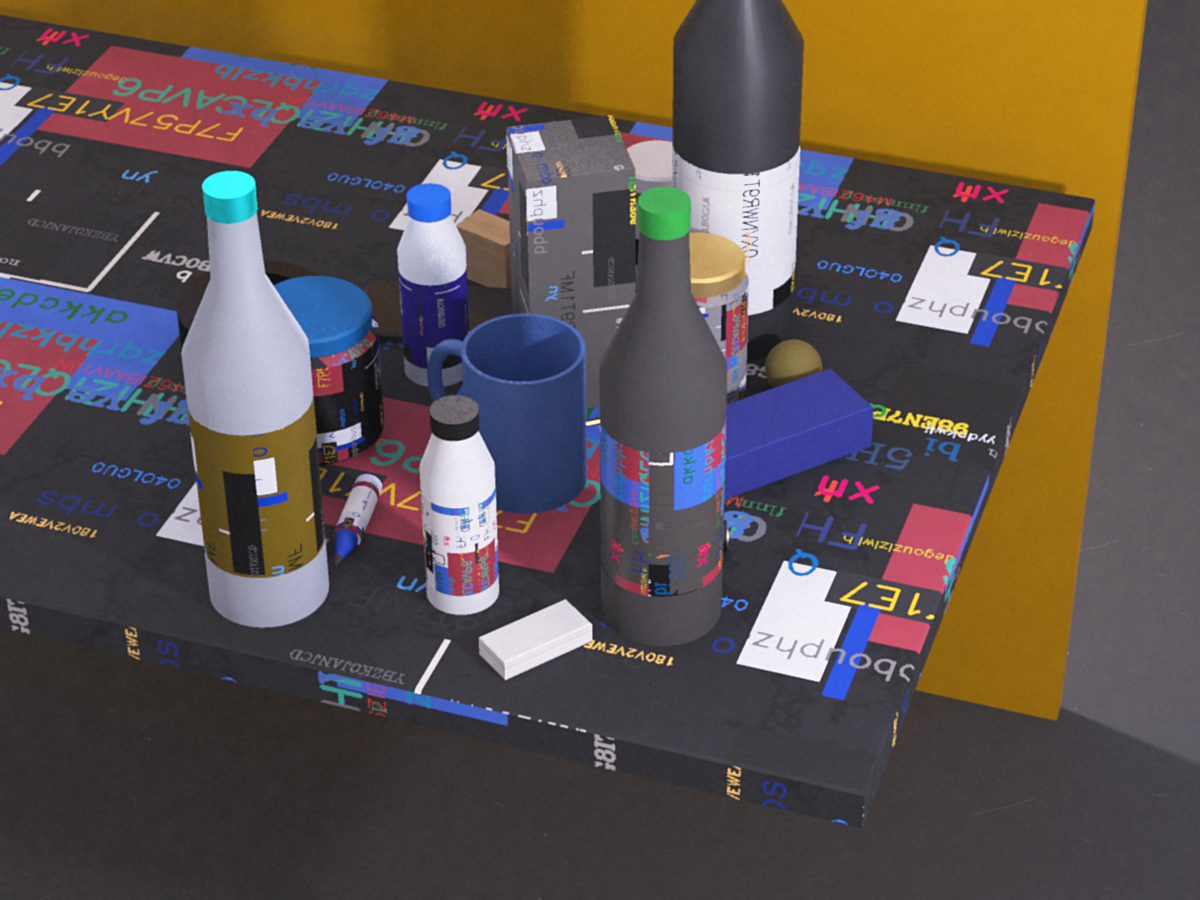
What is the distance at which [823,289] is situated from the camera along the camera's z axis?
206.4 centimetres

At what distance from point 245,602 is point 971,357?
1.855 feet

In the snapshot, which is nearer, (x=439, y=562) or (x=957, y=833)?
(x=439, y=562)

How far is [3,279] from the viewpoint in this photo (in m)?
2.082

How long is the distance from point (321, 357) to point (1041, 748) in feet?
3.181

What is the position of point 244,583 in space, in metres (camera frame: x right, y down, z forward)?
(-0.221, 0.083, 1.741)

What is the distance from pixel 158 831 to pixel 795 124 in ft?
3.113

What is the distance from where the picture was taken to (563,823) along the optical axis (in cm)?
247.1

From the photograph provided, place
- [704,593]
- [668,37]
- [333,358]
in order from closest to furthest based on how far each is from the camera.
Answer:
[704,593], [333,358], [668,37]

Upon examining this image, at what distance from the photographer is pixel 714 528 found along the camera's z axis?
1.709 metres

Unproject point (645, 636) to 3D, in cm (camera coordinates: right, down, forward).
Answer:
(2.8, 11.6, 174.1)

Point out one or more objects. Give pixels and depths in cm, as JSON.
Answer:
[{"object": "mug", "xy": [526, 413], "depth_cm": 180.3}]

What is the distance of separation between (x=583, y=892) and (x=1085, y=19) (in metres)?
0.846

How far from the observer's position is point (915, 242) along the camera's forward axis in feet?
6.936

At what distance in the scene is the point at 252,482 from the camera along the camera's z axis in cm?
169.3

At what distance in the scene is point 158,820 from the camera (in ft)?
8.127

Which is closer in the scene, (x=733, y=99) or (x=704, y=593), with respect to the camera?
(x=704, y=593)

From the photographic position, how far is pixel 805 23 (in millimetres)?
2240
